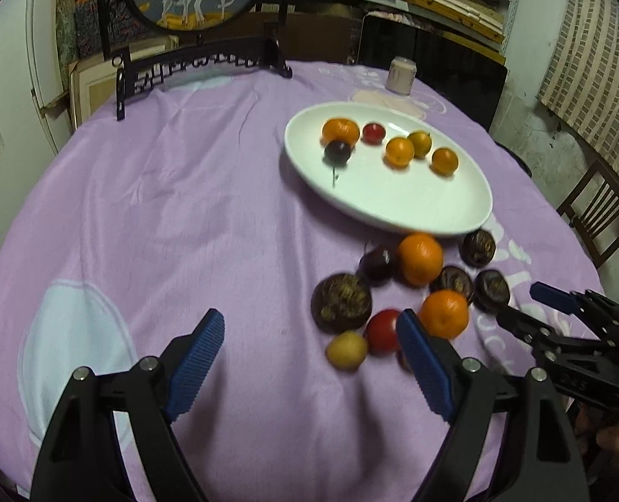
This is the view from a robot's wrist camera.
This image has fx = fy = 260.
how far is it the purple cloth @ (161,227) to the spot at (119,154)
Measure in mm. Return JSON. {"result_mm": 182}
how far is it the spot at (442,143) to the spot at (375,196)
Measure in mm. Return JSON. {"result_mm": 177}
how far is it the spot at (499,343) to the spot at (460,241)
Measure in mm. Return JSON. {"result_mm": 113}
